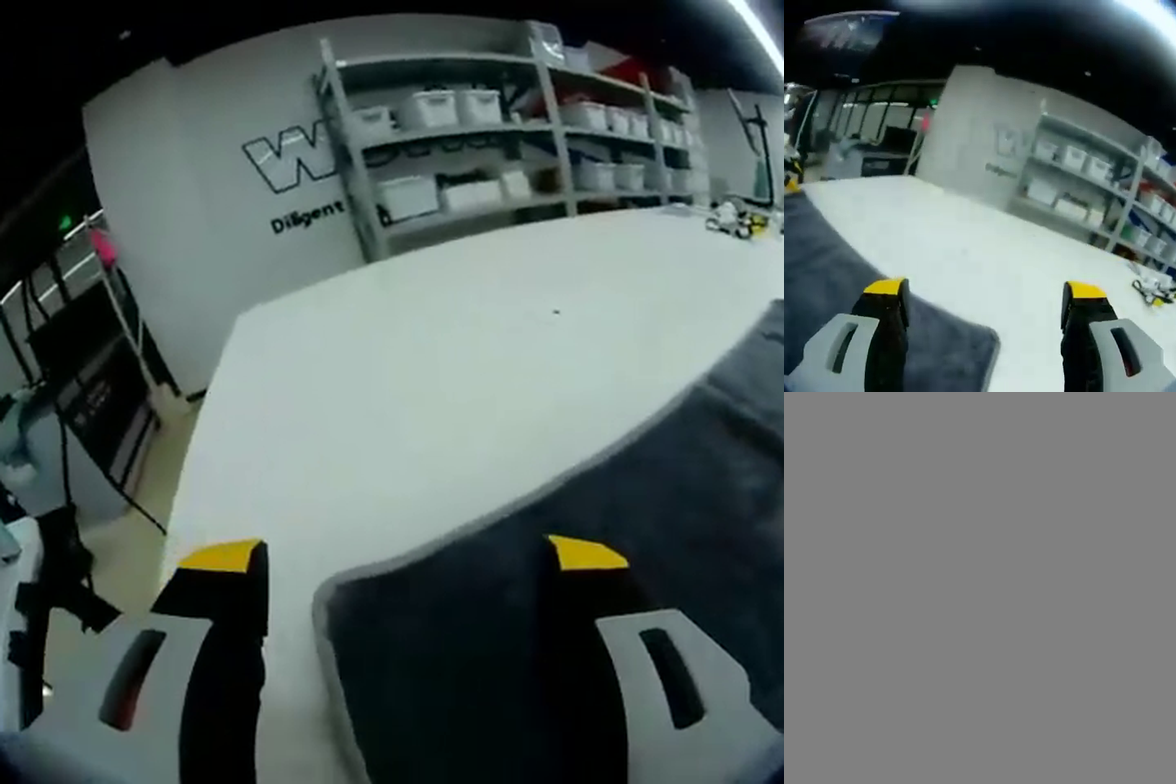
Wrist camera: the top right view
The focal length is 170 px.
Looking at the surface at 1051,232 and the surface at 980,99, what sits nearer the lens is the surface at 1051,232.
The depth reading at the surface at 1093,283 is 17.5 inches.
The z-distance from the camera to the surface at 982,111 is 100.0 inches.
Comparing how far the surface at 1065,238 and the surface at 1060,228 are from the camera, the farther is the surface at 1060,228.
